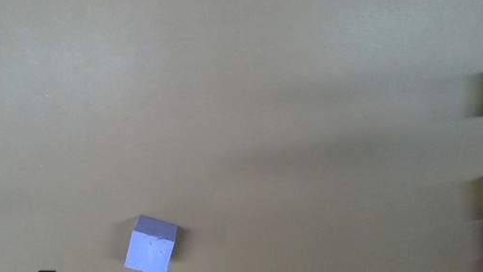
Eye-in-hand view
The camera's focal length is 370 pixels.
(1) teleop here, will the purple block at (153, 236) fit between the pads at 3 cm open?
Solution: no
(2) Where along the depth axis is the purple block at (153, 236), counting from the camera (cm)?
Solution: 52.5
